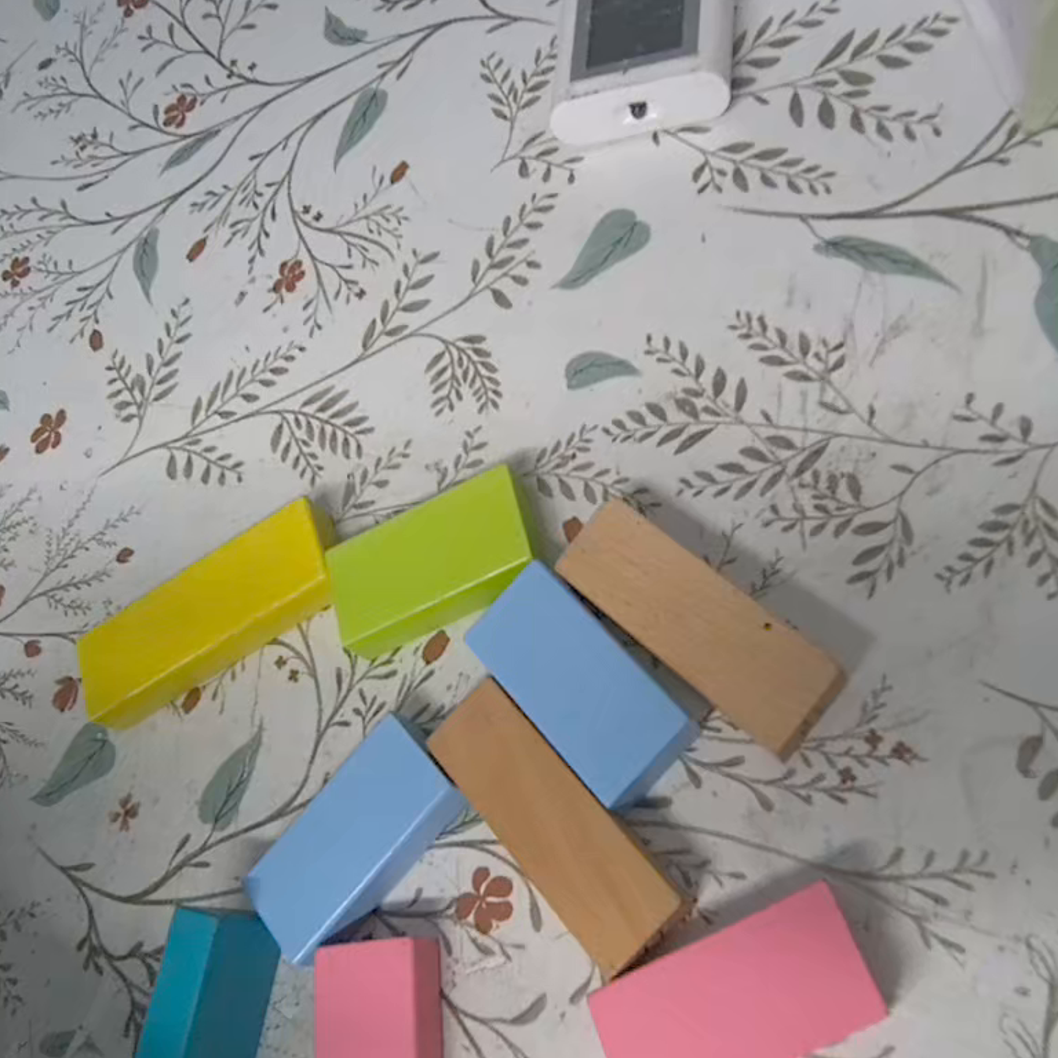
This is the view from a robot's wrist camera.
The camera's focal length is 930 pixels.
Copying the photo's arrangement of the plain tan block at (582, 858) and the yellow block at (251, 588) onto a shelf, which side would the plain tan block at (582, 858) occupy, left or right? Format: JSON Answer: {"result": "right"}
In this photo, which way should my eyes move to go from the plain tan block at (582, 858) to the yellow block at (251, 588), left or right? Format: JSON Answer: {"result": "left"}
